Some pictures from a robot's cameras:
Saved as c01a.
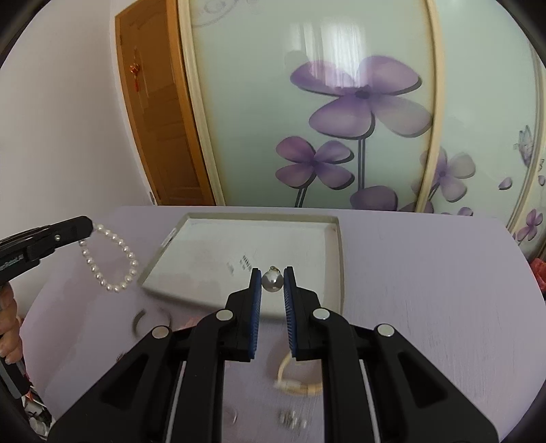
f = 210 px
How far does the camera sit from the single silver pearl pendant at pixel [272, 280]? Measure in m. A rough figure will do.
0.12 m
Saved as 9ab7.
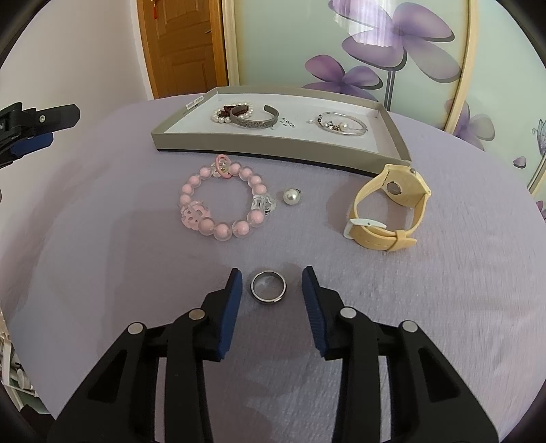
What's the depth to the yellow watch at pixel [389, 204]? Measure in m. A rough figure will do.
0.17 m
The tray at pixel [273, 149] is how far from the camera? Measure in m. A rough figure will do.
0.20 m
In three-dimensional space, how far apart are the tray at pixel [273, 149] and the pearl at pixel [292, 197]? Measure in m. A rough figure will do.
0.06 m
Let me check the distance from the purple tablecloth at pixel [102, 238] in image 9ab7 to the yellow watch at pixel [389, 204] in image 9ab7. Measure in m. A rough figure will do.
0.27 m
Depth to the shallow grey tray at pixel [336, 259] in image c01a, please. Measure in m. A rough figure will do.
0.30 m
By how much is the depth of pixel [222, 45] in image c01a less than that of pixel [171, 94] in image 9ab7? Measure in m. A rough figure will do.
0.81 m
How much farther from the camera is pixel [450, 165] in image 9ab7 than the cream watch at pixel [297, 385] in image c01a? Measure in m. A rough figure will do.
0.06 m
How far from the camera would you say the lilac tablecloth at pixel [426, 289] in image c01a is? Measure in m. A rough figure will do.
0.23 m
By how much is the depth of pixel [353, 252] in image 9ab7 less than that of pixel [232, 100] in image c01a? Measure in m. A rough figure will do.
0.47 m
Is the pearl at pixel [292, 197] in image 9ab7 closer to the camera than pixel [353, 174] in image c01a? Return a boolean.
true
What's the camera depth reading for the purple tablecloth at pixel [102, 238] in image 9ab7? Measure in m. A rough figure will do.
0.15 m
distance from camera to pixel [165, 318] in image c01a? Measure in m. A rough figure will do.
0.25 m
